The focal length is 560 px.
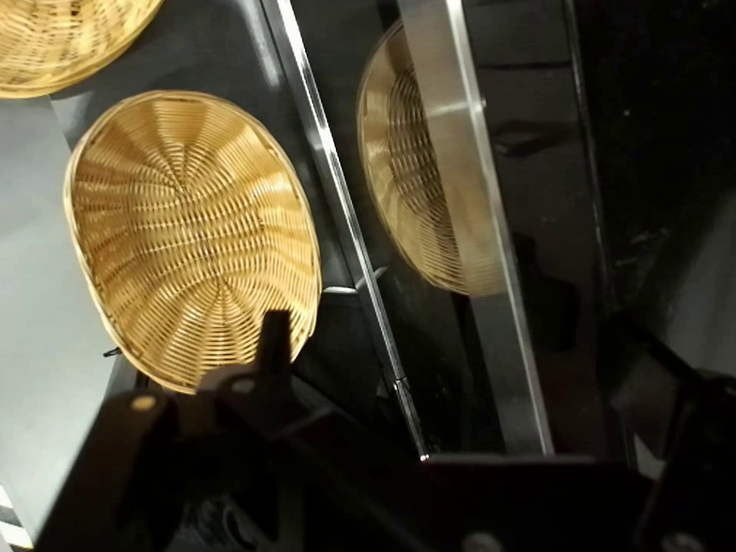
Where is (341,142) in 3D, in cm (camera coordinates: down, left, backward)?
(-9.7, 2.0, -41.0)

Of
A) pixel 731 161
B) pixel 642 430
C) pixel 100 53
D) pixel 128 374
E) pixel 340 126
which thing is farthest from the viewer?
pixel 128 374

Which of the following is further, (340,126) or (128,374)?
(128,374)

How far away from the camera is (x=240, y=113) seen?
0.368 metres

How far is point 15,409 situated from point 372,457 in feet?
5.228

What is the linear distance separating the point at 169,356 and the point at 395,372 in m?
0.185

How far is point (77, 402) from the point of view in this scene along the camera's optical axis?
1418mm

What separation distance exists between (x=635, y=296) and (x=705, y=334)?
0.114 feet

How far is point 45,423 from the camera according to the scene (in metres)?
1.410

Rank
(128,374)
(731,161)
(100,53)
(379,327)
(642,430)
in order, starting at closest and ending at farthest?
(642,430)
(731,161)
(100,53)
(379,327)
(128,374)

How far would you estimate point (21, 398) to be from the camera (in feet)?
4.506

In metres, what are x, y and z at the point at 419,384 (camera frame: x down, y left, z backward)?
(0.091, -0.043, -0.472)

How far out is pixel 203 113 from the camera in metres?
0.375

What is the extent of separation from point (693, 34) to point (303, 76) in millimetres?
280

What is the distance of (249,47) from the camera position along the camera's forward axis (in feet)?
1.319

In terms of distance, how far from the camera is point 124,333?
0.405 metres

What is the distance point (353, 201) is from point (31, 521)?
1564 mm

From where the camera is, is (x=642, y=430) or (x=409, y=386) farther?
(x=409, y=386)

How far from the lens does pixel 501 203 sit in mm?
150

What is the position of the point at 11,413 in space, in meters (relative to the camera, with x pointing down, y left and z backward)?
(0.346, 0.897, -1.379)

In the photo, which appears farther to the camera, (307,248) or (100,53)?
(307,248)

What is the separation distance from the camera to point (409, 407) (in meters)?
0.484

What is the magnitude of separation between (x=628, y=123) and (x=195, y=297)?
375 mm
